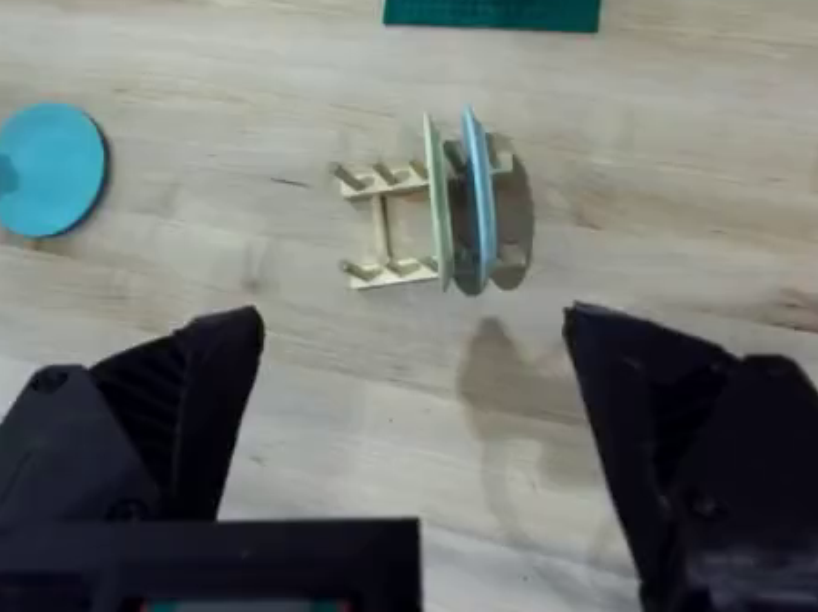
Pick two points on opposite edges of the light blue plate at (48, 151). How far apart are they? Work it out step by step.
True span: about 11.3 cm
Edge pixels: (45, 104), (45, 235)
Span in pixels = 235 - 104 = 131 px
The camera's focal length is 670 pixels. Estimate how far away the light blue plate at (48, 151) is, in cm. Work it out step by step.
Depth = focal length * true span / span in pixels = 670 * 11.3 / 131 = 57.8 cm
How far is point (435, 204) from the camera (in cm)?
37.3
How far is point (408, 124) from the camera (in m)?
0.499
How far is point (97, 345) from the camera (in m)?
0.535
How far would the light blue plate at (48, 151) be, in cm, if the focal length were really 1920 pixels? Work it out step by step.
Depth = focal length * true span / span in pixels = 1920 * 11.3 / 131 = 165.6 cm
